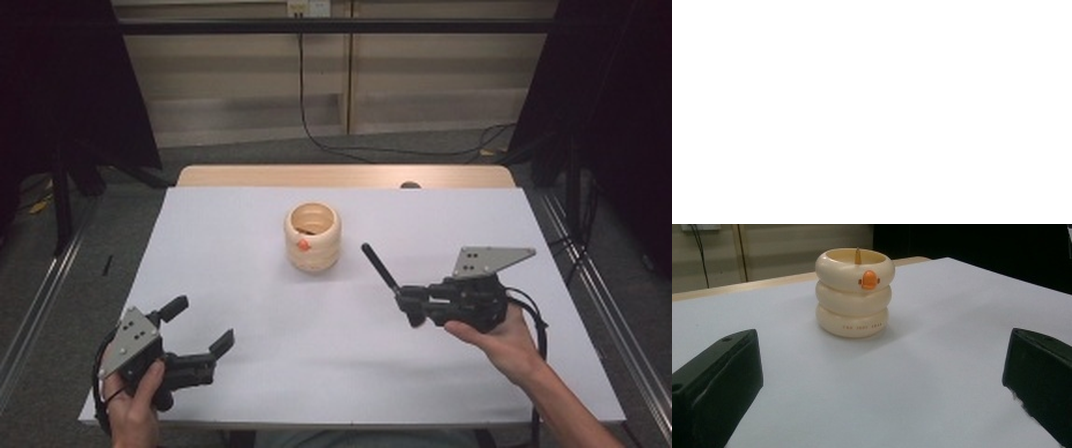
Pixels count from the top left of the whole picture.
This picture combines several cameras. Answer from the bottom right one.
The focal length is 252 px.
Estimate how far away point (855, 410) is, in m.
0.229
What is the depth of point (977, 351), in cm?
32.6
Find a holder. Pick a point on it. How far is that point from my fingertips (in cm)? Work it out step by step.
Where the fingertips would meet: at (878, 337), depth: about 11.4 cm
Holder: at (855, 292), depth: about 29.7 cm
Forward = object depth - fingertip depth = 29.7 - 11.4 = 18.3 cm
Right of the fingertips: about -1.2 cm
Down from the fingertips: about -4.1 cm
Straight-line distance = sqrt(forward^2 + right^2 + down^2) = sqrt(18.3^2 + (-1.2)^2 + (-4.1)^2) = 18.8 cm
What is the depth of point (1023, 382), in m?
0.079
